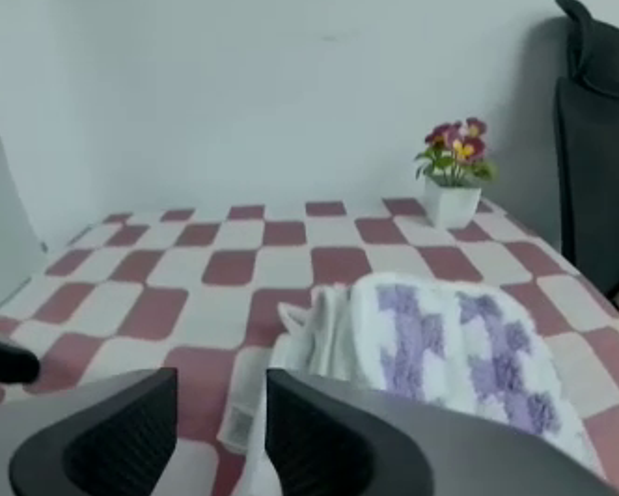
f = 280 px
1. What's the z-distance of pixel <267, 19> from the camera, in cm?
40.8cm
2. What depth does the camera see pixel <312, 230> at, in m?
0.437m
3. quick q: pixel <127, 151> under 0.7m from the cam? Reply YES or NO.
YES
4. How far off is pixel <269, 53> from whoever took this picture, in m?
0.438m
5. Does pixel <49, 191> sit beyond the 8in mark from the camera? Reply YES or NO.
YES
